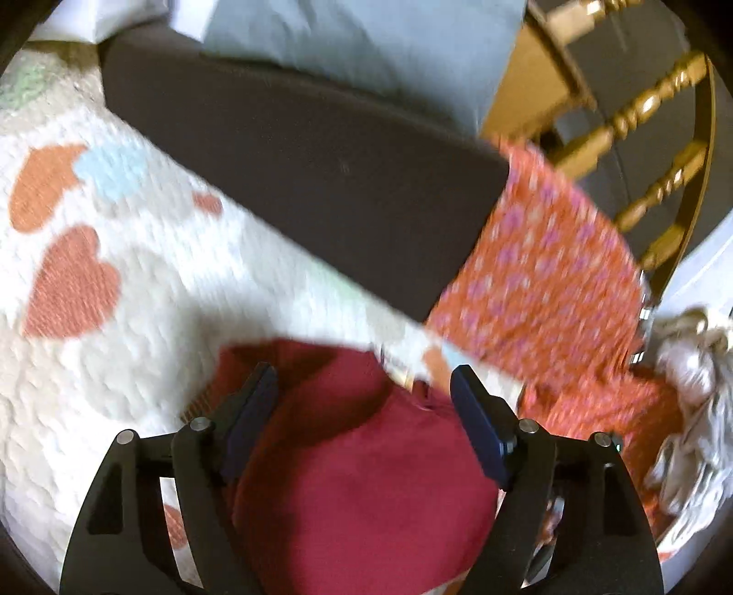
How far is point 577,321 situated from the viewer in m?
0.433

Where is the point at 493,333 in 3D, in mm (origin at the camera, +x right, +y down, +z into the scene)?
(240, 62, 477)

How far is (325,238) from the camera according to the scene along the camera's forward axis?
0.341 m

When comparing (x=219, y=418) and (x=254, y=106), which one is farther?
(x=254, y=106)

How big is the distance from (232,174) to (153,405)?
10.00 inches

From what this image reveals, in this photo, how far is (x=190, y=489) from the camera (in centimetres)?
4.5

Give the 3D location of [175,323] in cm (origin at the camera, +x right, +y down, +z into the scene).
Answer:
(-14.3, 1.8, 18.1)

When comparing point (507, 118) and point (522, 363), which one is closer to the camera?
point (507, 118)

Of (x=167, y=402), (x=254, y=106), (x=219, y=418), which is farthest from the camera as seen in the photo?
(x=254, y=106)

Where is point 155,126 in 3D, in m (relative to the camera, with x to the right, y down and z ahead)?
(-0.248, -0.208, 0.221)

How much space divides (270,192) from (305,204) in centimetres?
4.5

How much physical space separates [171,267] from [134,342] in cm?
7.1

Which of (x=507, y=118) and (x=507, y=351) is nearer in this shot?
(x=507, y=118)

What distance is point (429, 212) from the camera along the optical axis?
315 mm

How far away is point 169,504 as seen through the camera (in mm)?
119

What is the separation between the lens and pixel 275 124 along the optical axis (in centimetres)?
24.8

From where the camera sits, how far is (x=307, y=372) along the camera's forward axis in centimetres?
22.9

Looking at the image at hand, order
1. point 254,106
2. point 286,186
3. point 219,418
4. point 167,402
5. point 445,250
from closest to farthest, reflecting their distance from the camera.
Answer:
point 219,418
point 167,402
point 254,106
point 286,186
point 445,250

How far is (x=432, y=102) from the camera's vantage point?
0.835 feet

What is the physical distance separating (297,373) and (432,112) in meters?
0.307

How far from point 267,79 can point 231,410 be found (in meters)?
0.306

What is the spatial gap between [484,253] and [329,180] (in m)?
0.221

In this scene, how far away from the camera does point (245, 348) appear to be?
7.83 inches
